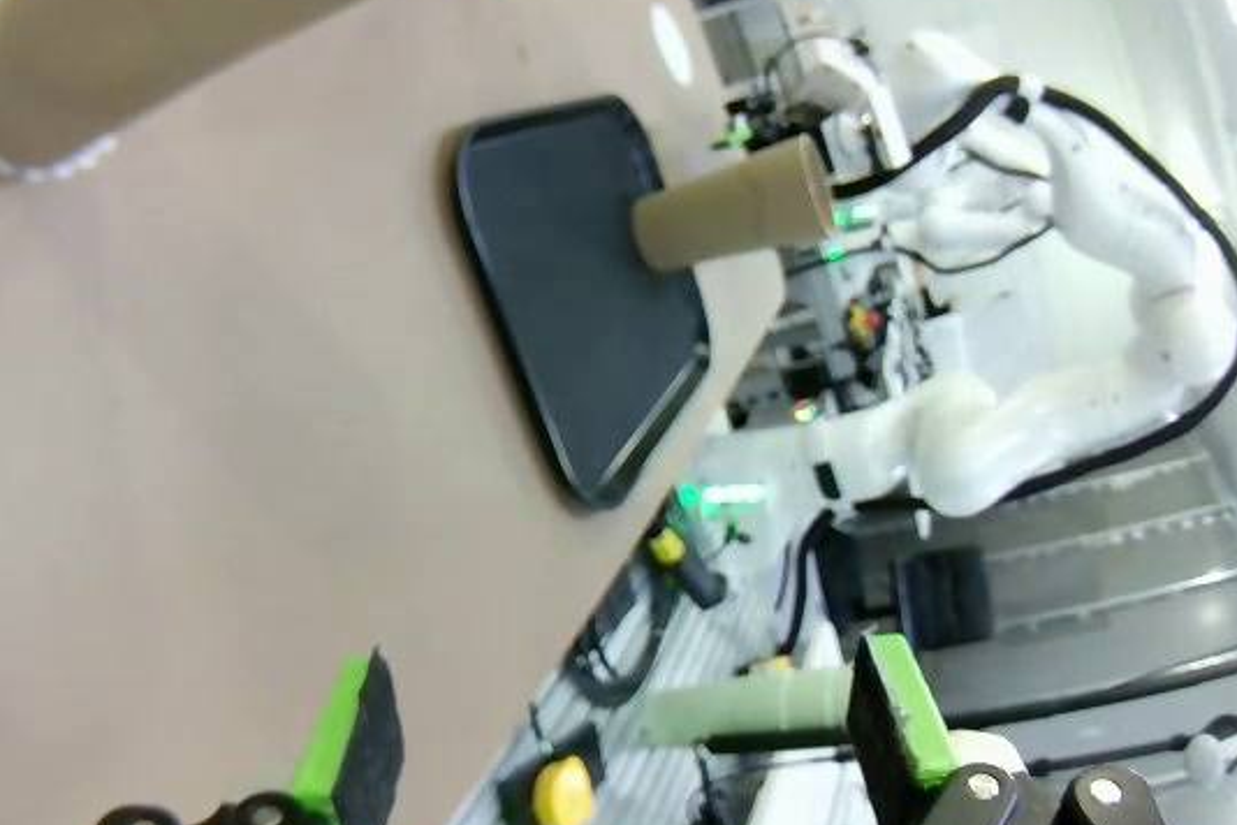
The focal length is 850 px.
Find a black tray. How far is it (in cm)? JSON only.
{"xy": [603, 332], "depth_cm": 61.6}
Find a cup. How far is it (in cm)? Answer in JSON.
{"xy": [767, 200], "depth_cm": 63.7}
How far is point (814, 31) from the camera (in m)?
2.15
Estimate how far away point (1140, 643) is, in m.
3.17
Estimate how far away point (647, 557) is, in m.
0.94
